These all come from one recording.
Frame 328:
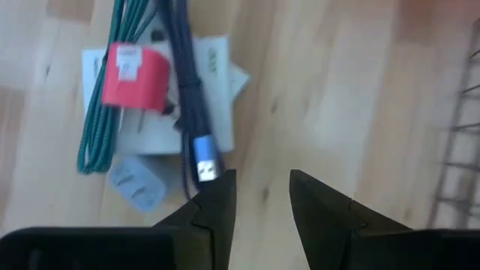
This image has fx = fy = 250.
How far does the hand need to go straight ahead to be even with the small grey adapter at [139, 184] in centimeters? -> 5.7
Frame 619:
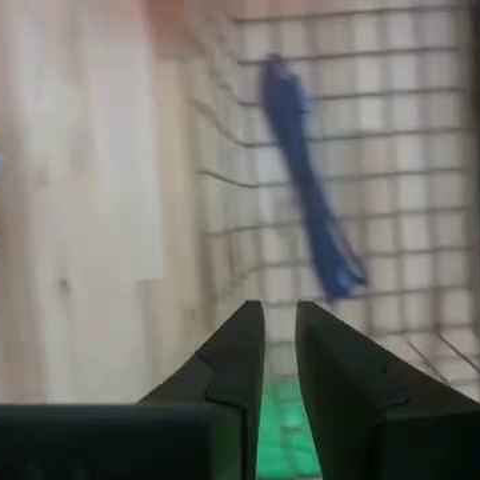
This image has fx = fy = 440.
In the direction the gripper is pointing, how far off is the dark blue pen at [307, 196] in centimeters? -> 20.3
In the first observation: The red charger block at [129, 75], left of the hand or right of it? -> left
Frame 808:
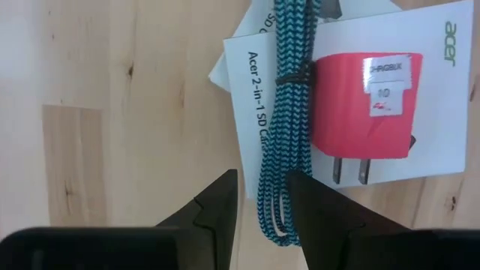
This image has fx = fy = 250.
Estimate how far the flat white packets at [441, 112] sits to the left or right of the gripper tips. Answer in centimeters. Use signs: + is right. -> 8.9
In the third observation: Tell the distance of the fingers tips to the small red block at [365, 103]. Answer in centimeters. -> 5.0
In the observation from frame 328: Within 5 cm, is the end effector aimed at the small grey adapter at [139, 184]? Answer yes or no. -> no
